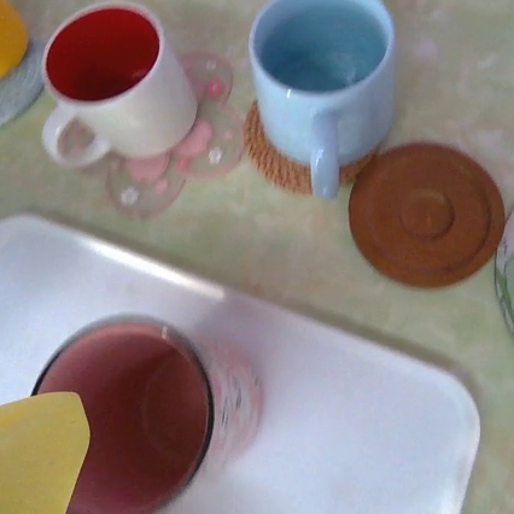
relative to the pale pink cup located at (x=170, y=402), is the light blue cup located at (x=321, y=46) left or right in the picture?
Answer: right
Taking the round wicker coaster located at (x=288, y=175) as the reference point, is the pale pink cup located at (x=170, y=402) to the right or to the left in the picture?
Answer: left
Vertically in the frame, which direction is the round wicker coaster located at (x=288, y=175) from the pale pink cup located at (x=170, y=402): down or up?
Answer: up
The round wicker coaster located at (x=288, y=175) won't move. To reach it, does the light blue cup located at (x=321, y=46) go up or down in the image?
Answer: down
